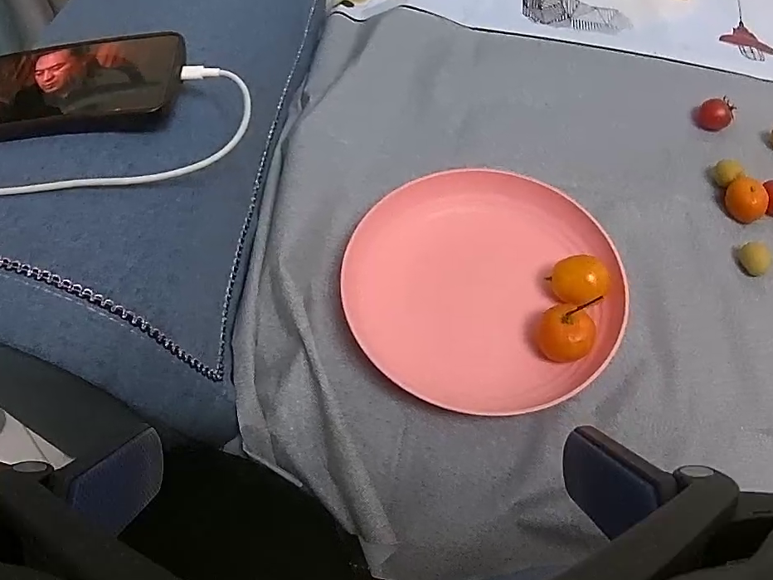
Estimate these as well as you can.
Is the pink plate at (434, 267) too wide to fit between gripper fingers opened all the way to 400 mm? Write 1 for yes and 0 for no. 0
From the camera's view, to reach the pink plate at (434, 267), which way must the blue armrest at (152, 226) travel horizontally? Right.
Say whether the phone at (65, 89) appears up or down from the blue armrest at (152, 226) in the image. Up.
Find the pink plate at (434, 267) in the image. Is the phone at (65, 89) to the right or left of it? Left.
